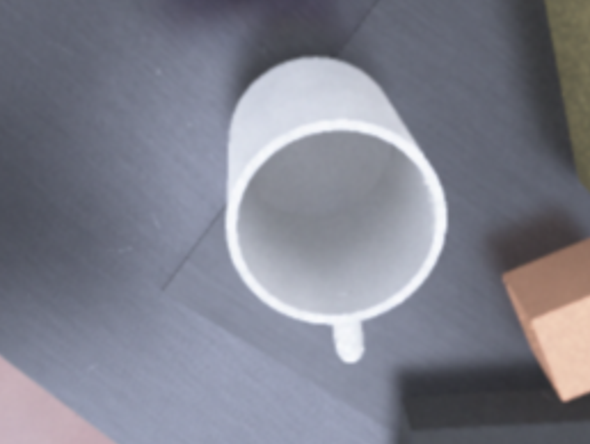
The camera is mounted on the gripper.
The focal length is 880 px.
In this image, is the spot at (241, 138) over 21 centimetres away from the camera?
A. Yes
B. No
A
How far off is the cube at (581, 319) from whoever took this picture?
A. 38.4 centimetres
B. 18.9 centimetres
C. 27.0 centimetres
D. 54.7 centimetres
A
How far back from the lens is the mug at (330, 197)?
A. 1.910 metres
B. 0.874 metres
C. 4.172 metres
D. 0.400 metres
D
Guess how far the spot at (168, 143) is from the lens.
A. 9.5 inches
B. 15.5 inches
B
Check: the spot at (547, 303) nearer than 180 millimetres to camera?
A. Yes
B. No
B
